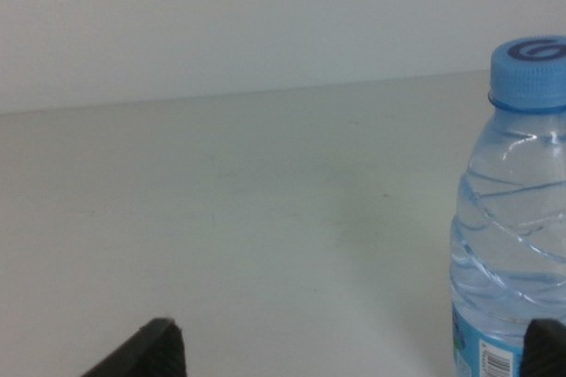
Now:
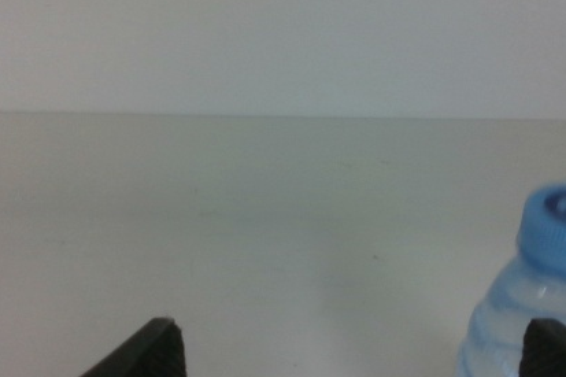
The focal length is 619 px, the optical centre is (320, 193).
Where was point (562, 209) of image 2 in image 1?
[524, 52]
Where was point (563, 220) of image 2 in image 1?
[525, 58]
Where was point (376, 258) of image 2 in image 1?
[385, 197]
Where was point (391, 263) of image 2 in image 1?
[400, 200]
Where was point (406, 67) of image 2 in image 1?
[402, 27]
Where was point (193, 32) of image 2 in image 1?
[196, 14]
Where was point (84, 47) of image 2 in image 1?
[95, 40]
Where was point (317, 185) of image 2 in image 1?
[325, 142]
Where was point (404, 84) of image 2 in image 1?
[403, 43]
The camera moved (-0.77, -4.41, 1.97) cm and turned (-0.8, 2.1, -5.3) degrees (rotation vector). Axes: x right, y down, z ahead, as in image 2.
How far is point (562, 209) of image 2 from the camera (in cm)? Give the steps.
Match in image 1: (524, 52)
Lens distortion: small
Without the rotation = (524, 52) rotated by (0.8, -2.1, 5.3) degrees = (512, 63)
Parallax in y = 63 - 209 = -146 px
Pixels from centre = 63 - 193 = -130 px
Depth = (focal length * move down - pixels from centre * move ahead) / parallax = (619 * (-4.41) - (-130) * 1.97) / (-146) = (-2729.79 - (-256.1)) / (-146) = -2473.69 / (-146) = 16.9 cm
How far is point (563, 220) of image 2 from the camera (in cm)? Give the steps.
Match in image 1: (525, 58)
Lens distortion: small
Without the rotation = (525, 58) rotated by (0.8, -2.1, 5.3) degrees = (513, 69)
Parallax in y = 69 - 220 = -151 px
Pixels from centre = 69 - 193 = -124 px
Depth = (focal length * move down - pixels from centre * move ahead) / parallax = (619 * (-4.41) - (-124) * 1.97) / (-151) = (-2729.79 - (-244.28)) / (-151) = -2485.51 / (-151) = 16.5 cm
